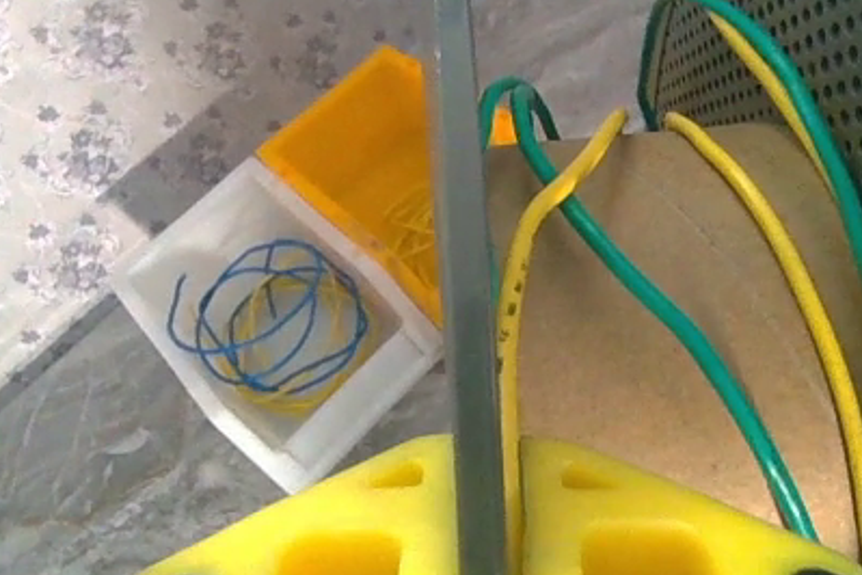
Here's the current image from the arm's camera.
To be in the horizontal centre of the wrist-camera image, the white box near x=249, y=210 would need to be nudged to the right.
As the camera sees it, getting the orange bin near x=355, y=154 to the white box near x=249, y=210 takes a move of 6 centimetres to the left, 4 centimetres down and 5 centimetres back.
